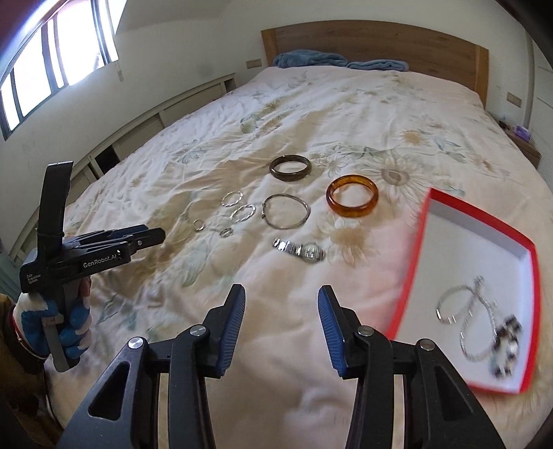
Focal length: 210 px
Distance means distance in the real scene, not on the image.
The distance separating pixel (447, 314) and pixel (185, 320) is roughly 11.2 inches.
Comparing pixel (374, 112) and pixel (355, 130), the more distant object is pixel (374, 112).
The estimated depth of pixel (215, 407) from the camera is 5.6 inches.
The estimated distance from pixel (355, 130) to pixel (370, 268) is 14.4 inches.
Comparing pixel (172, 76) with pixel (370, 268), the object at greater depth is pixel (172, 76).
The estimated depth of pixel (185, 320) from the camera is 8.2 inches.
Seen from the camera, pixel (447, 314) lies at a depth of 6.3 inches.
